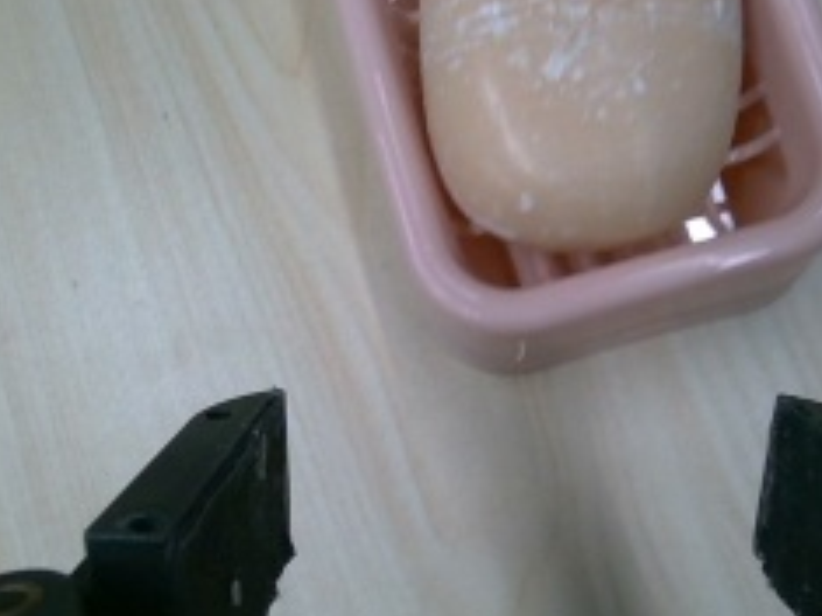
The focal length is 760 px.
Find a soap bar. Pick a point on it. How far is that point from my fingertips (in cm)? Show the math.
Where the fingertips would meet: pixel (509, 443), depth ≈ 11.2 cm
Soap bar: pixel (578, 54), depth ≈ 12.4 cm
Ahead = object depth - fingertip depth = 12.4 - 11.2 = 1.2 cm
Right of the fingertips ≈ 1.2 cm
Down from the fingertips ≈ -6.3 cm
Straight-line distance = sqrt(ahead^2 + right^2 + down^2) = sqrt(1.2^2 + 1.2^2 + (-6.3)^2) = 6.5 cm
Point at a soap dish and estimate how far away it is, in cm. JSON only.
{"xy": [526, 306], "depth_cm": 13.0}
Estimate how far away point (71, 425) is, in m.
0.17
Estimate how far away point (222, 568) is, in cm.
7.5
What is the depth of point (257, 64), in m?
0.18
